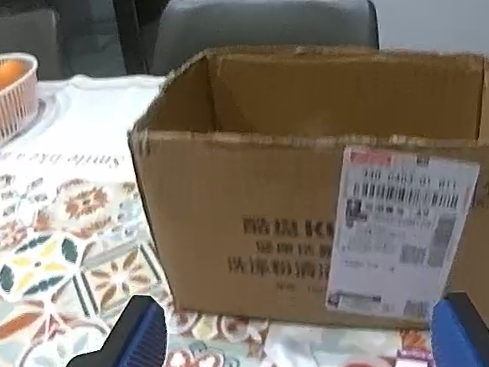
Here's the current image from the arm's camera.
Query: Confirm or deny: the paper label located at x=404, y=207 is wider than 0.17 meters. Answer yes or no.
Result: no
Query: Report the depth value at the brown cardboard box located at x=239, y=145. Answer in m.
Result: about 0.283 meters
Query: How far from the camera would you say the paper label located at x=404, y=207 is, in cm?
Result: about 28.7 centimeters
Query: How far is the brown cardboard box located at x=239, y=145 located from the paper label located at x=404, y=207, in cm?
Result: about 9.7 centimeters
